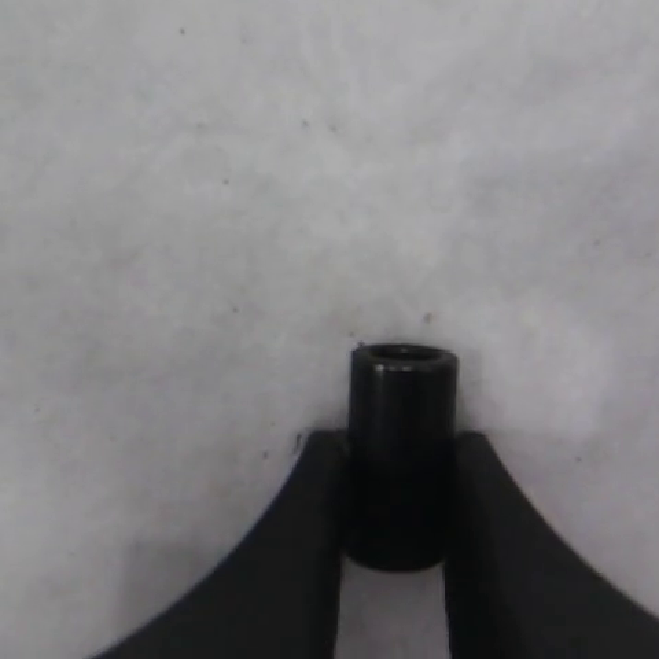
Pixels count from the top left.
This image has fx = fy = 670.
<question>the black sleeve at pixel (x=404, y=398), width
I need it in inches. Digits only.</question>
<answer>0.7</answer>
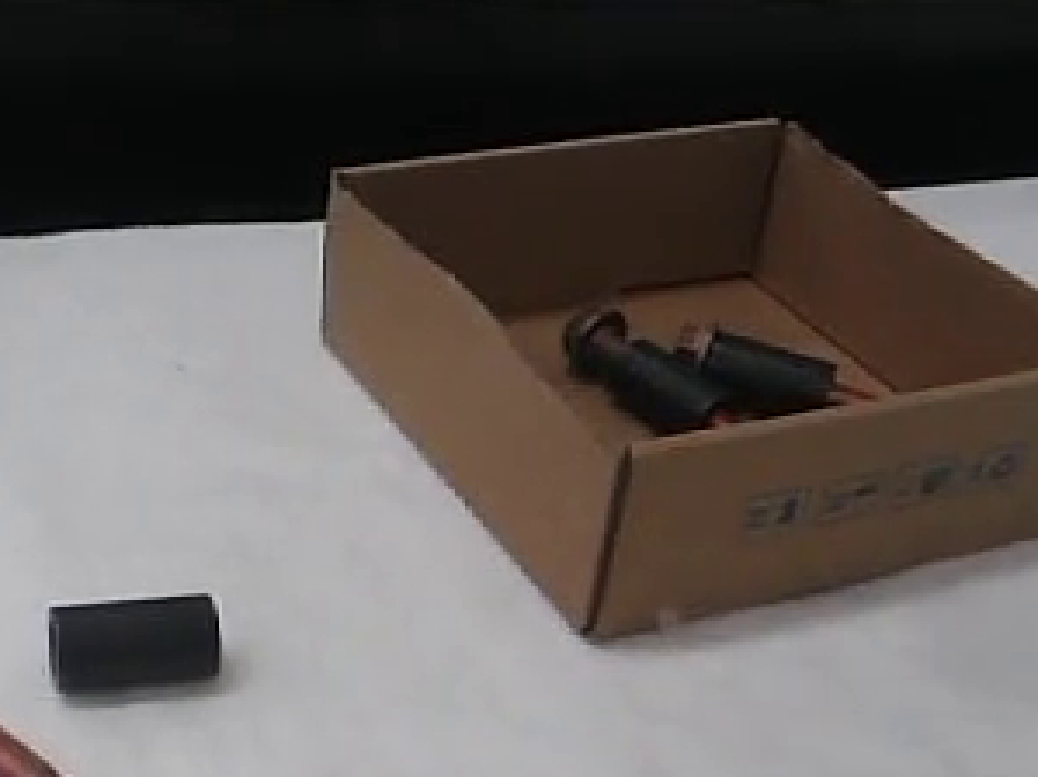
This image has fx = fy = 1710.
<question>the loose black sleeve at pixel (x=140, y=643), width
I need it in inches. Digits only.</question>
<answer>0.7</answer>
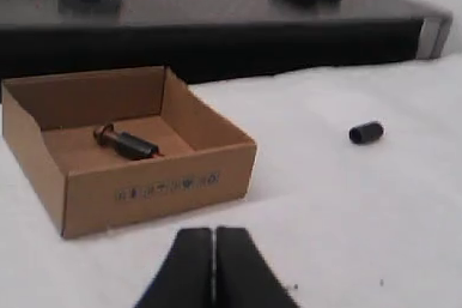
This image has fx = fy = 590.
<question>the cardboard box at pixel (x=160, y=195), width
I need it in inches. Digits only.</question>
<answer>7.0</answer>
